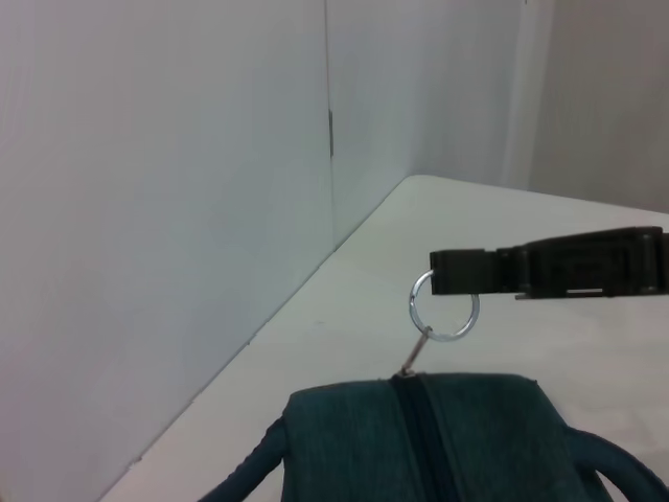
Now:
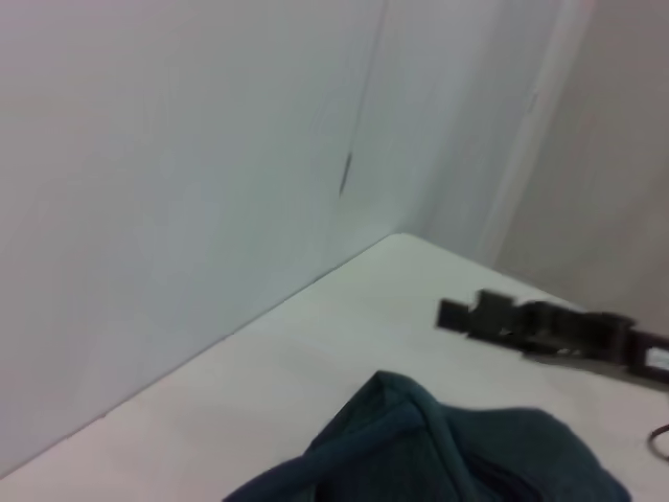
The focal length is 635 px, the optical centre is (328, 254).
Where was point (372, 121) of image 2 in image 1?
[343, 71]
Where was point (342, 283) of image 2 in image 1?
[360, 247]
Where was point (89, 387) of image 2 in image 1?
[112, 434]
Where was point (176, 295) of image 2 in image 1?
[177, 316]
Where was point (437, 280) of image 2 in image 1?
[460, 216]
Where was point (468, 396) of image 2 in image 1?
[516, 335]
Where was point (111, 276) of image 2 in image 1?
[95, 322]
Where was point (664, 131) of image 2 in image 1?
out of view
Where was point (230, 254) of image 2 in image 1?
[225, 257]
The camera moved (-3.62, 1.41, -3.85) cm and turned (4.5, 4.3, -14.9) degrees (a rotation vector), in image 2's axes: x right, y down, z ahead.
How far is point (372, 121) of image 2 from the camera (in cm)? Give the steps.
Match in image 1: (343, 71)
Lens distortion: small
With the camera's turn undone = (343, 71) rotated by (-4.5, -4.3, 14.9) degrees = (335, 127)
Parallax in x = 335 − 372 = -37 px
Pixels from centre = 335 − 328 = 7 px
Depth = (focal length × move right − pixels from centre × move ahead) / parallax = (635 × (-3.62) − 7 × (-3.85)) / (-37) = (-2298.7 − (-26.95)) / (-37) = -2271.75 / (-37) = 61.4 cm
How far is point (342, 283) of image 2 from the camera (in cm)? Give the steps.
Match in image 1: (360, 247)
Lens distortion: small
With the camera's turn undone = (360, 247) rotated by (-4.5, -4.3, 14.9) degrees = (307, 299)
Parallax in x = 307 − 342 = -35 px
Pixels from centre = 307 − 328 = -21 px
Depth = (focal length × move right − pixels from centre × move ahead) / parallax = (635 × (-3.62) − (-21) × (-3.85)) / (-35) = (-2298.7 − 80.85) / (-35) = -2379.55 / (-35) = 68.0 cm
